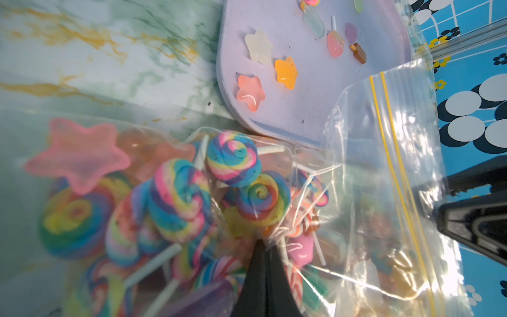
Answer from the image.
The gripper is lined up with the lilac plastic tray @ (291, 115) once it moves 23 mm right and 48 mm up.
The lilac plastic tray has a depth from the camera of 139 mm.
